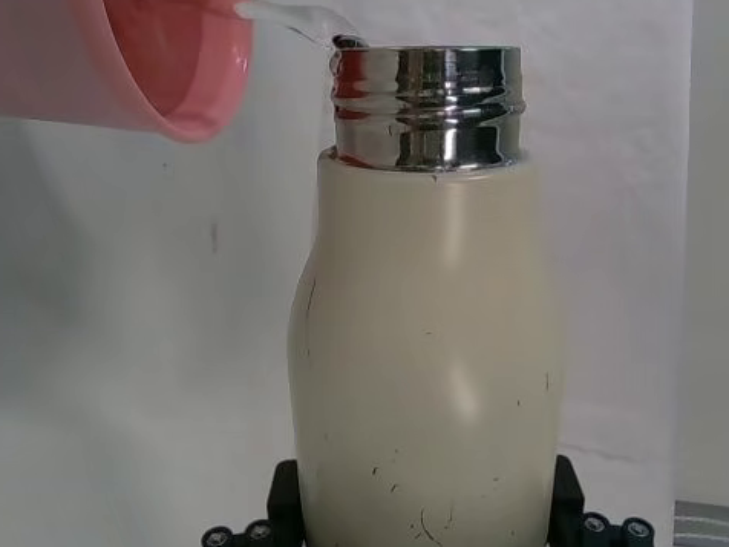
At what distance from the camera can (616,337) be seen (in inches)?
18.79

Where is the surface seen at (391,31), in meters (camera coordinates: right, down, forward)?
(0.024, -0.215, 0.537)

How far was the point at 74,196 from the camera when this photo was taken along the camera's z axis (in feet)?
0.714

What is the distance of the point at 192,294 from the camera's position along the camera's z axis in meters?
0.302

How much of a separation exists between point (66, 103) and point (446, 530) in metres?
0.121

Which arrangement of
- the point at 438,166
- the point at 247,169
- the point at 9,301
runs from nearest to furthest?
1. the point at 438,166
2. the point at 9,301
3. the point at 247,169

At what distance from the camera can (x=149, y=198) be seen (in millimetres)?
261

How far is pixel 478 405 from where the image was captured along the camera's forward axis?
0.404 feet

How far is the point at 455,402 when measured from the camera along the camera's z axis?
12.2 centimetres

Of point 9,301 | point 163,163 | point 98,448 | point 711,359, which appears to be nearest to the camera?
point 9,301

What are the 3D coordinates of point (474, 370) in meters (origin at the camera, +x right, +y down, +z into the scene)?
(0.022, 0.020, 0.121)

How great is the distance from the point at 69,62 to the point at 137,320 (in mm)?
162

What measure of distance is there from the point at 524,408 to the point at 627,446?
1.305 feet

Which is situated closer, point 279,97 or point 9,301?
point 9,301

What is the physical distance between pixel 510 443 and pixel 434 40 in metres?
0.468

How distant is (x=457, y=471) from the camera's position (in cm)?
12.7

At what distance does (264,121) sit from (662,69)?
34.1 cm

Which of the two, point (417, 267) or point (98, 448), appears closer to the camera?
point (417, 267)

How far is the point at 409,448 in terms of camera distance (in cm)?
12.6

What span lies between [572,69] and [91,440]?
1.500ft

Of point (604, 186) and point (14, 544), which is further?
point (604, 186)

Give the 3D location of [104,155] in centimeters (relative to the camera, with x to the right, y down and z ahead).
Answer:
(-9.7, -4.4, 23.2)

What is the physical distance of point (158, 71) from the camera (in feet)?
0.506
